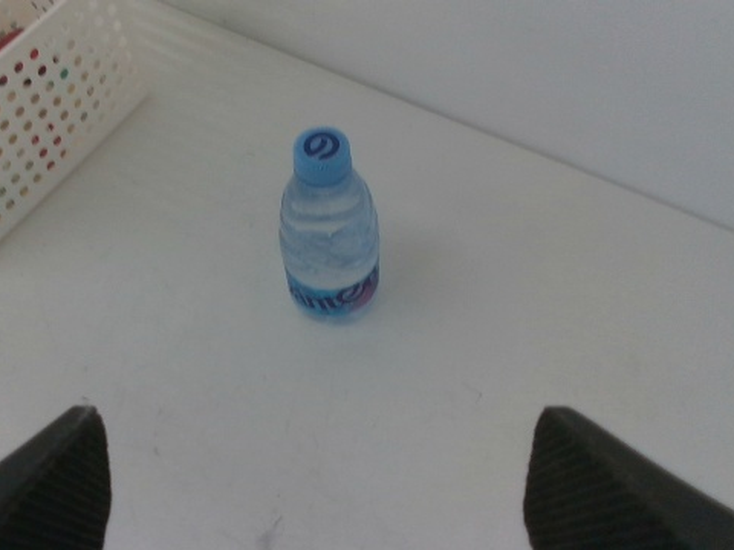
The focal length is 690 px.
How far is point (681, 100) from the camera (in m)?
0.462
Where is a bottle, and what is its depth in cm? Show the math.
Pixel: (329, 219)
Opposite edges: (280, 223), (376, 223)
Size in the image = 376 - 280 = 96 px
True size ≈ 6.0 cm
Distance from the camera = focal length * true size / size in the image = 690 * 6.0 / 96 = 43.1 cm
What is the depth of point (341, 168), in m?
0.377
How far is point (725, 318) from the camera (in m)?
0.482
